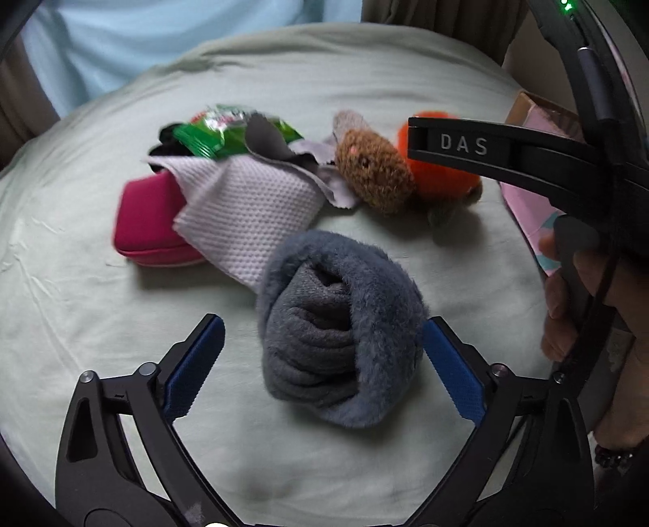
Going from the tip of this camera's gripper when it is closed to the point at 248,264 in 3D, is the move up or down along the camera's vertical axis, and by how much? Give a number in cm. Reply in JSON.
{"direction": "up", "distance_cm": 2.8}

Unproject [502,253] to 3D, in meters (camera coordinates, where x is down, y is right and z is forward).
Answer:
(0.001, 0.119, 0.138)

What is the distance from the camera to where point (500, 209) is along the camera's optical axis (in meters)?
0.16

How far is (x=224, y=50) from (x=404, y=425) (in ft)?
1.70

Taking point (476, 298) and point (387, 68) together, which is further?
point (387, 68)

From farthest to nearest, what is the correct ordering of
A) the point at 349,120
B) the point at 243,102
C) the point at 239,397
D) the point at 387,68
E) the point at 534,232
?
1. the point at 387,68
2. the point at 243,102
3. the point at 349,120
4. the point at 534,232
5. the point at 239,397

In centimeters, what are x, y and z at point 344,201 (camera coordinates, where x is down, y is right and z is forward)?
(-3.1, 1.2, 15.2)

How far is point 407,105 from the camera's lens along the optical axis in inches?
8.61

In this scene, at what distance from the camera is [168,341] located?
0.11 m

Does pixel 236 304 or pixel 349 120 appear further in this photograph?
pixel 349 120

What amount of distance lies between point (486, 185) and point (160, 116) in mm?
345

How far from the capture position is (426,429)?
9.0 cm

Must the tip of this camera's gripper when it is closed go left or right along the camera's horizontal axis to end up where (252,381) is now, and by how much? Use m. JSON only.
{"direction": "left", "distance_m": 0.034}

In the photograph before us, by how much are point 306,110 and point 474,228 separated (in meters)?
0.17

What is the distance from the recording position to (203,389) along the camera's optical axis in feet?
0.32

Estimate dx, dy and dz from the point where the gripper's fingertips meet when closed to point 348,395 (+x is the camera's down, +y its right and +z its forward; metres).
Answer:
(0.022, 0.009, -0.043)

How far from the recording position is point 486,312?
119 mm

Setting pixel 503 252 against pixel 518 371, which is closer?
pixel 518 371

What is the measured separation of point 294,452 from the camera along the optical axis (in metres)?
0.09

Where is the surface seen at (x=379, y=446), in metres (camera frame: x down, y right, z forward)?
(0.089, 0.024, 0.087)

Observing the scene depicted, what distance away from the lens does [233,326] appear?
0.374 ft

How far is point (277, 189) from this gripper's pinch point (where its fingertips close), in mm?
73

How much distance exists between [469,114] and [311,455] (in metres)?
0.34

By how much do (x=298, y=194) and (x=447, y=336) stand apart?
103mm

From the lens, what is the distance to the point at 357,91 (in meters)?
0.23

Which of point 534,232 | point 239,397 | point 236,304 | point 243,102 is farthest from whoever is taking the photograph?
point 243,102

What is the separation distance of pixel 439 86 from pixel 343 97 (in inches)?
6.18
